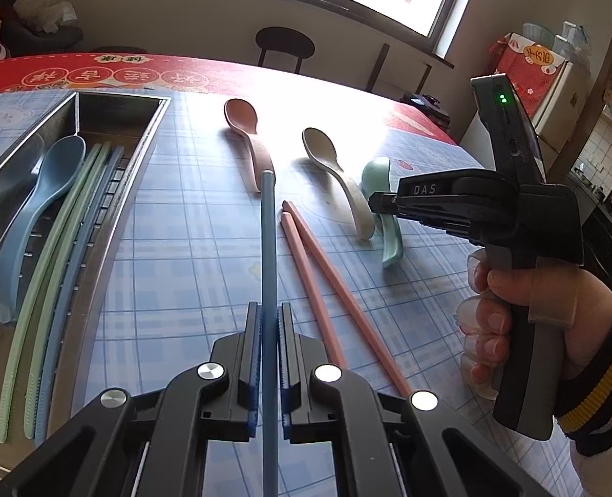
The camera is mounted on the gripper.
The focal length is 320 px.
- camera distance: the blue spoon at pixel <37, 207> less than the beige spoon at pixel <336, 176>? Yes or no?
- Yes
